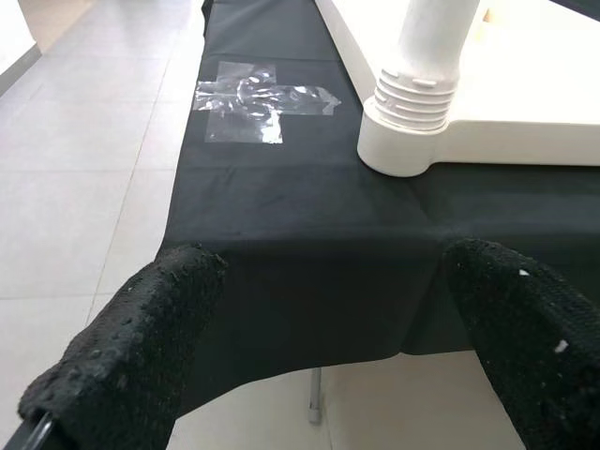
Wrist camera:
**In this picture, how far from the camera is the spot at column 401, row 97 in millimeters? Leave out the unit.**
220

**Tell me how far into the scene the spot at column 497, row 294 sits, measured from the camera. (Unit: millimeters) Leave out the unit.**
80

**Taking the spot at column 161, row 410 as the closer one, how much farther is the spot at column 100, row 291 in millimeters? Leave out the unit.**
964

